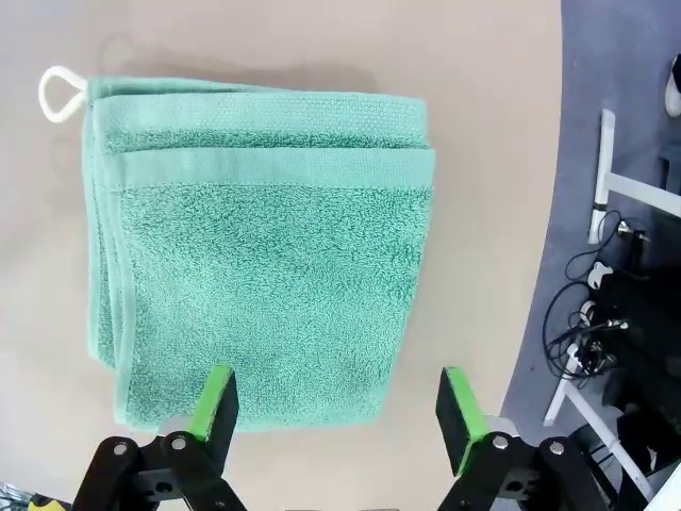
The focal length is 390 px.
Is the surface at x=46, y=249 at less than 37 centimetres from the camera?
Yes
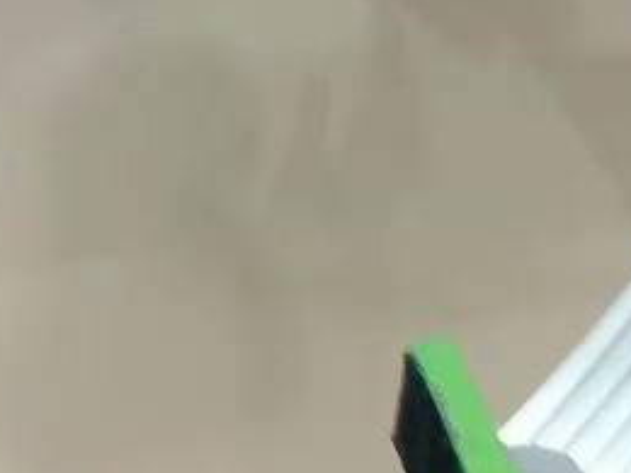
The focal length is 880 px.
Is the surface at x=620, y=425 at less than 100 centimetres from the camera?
Yes
